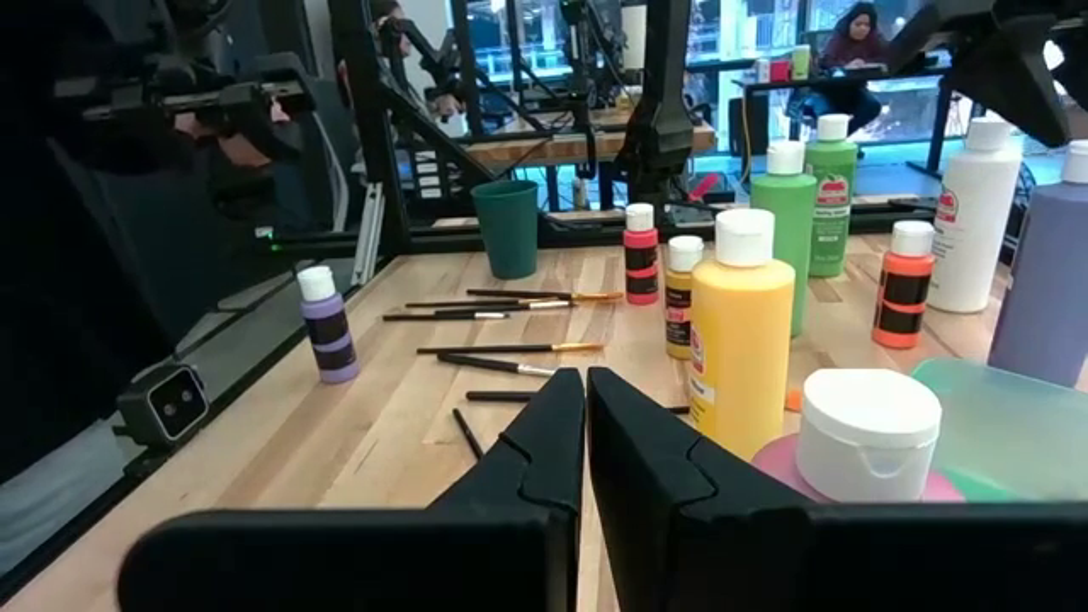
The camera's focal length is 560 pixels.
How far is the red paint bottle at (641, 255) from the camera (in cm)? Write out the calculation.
Real span ≈ 10.3 cm
Endpoints: (639, 204), (643, 304)
Apparent span = √((643 − 639)² + (304 − 204)²) = 100 px
Depth = focal length × real span / apparent span = 560 × 10.3 / 100 = 57.7 cm
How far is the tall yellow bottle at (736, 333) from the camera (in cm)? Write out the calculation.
Real span ≈ 4.7 cm
Endpoints: (691, 330), (790, 337)
Apparent span = √((790 − 691)² + (337 − 330)²) = 99 px
Depth = focal length × real span / apparent span = 560 × 4.7 / 99 = 26.6 cm
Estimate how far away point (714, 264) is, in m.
0.272
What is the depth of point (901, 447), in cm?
11.6
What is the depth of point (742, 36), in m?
3.691
